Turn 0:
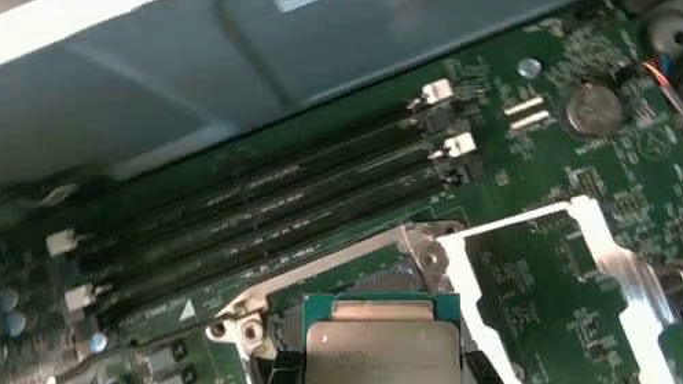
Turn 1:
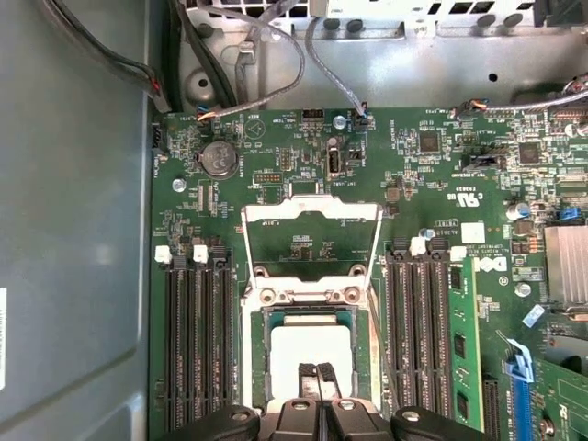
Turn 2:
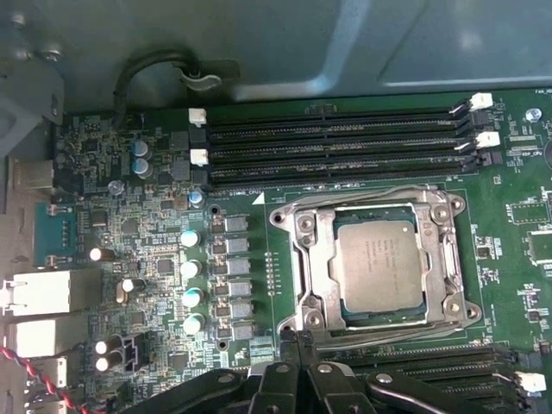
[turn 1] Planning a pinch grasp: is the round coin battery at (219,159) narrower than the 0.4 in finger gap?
no

